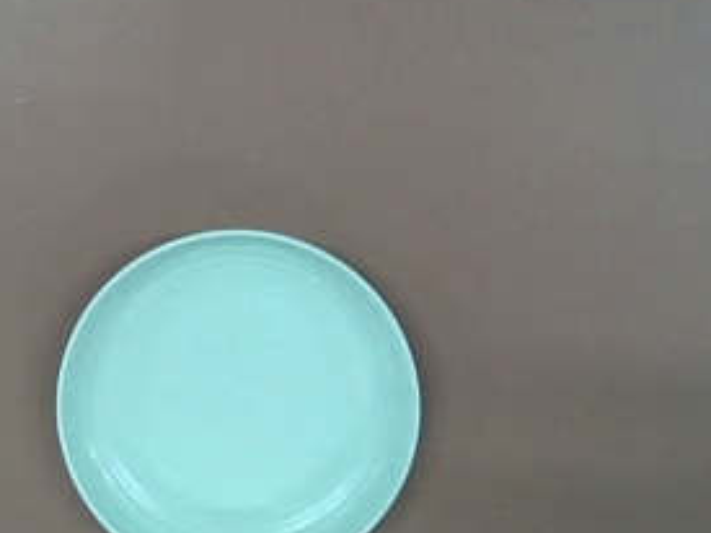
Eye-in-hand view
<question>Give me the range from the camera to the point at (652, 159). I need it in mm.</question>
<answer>Approx. 565 mm.</answer>
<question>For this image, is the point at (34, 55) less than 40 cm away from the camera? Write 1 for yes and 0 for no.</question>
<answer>0</answer>
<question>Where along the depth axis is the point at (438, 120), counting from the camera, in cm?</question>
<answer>Approx. 55.4 cm.</answer>
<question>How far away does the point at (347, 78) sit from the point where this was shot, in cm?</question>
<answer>Approx. 54.7 cm.</answer>
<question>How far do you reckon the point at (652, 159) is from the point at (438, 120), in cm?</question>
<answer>Approx. 12.0 cm.</answer>
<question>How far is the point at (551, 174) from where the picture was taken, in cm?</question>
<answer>Approx. 56.3 cm.</answer>
